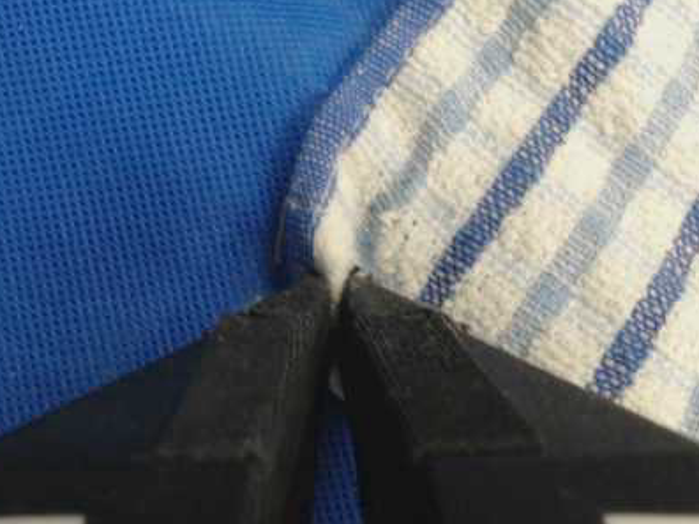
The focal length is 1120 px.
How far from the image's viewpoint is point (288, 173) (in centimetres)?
17.1

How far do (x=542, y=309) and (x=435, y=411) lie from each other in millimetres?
84

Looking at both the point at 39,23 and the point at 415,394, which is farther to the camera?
the point at 39,23

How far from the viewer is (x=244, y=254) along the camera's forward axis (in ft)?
0.537

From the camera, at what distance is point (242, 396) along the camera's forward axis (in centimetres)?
9.5

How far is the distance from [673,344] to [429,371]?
0.271 ft

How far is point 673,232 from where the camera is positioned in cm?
16.5

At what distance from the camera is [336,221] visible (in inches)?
6.64

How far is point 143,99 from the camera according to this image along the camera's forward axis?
0.155m

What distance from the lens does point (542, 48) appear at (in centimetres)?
16.7

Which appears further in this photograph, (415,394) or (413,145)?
(413,145)

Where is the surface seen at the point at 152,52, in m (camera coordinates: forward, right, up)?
(0.157, -0.028, 0.030)

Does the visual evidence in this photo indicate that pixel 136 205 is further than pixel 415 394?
Yes

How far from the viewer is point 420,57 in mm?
171

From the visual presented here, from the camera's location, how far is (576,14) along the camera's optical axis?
0.168m

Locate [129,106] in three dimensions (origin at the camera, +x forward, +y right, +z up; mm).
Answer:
(155, -30, 22)

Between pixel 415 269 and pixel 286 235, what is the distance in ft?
0.066

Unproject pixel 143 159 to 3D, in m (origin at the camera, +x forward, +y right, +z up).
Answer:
(0.153, -0.028, 0.014)

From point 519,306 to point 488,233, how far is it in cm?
1.2

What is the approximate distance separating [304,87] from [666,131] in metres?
0.054

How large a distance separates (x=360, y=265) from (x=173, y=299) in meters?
0.031
